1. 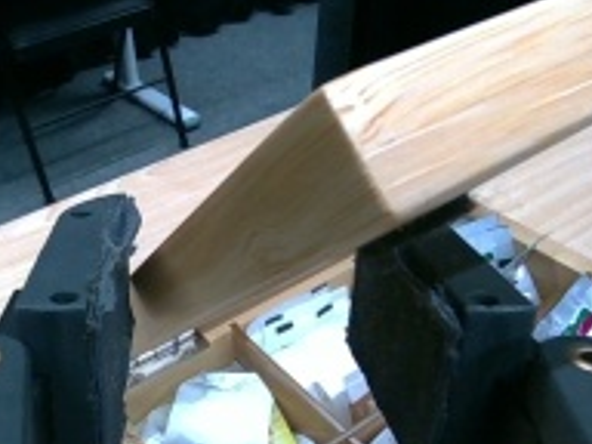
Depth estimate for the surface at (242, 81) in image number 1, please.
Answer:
Close to 88.7 inches.
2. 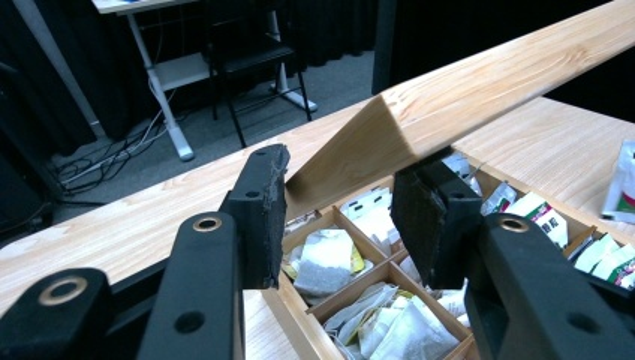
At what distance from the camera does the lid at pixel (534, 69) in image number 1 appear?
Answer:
I'd estimate 3.0 inches.
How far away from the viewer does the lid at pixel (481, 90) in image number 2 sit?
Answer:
It's 2.7 inches away.
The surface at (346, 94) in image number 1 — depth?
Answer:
Close to 2.6 inches.
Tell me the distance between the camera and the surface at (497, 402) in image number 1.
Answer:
About 3.3 inches.
